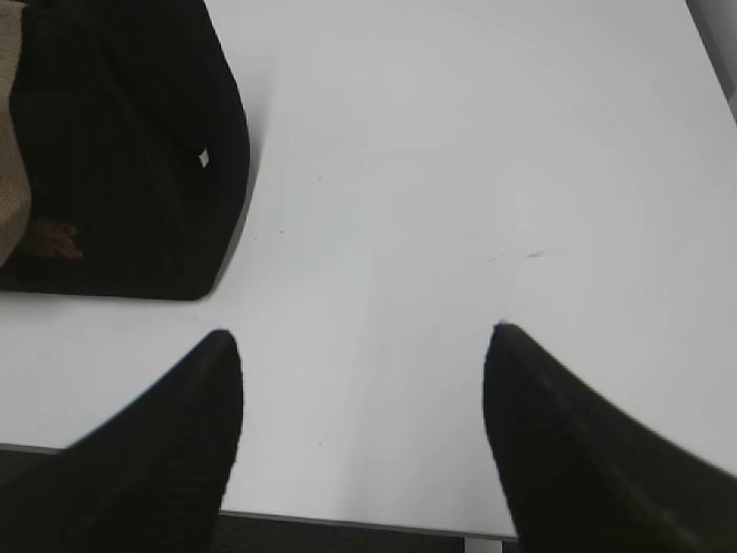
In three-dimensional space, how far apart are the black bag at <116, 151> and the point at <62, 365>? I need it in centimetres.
approximately 14.7 cm
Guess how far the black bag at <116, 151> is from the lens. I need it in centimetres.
approximately 32.3 cm
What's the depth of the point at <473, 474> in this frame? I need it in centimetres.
approximately 33.2 cm
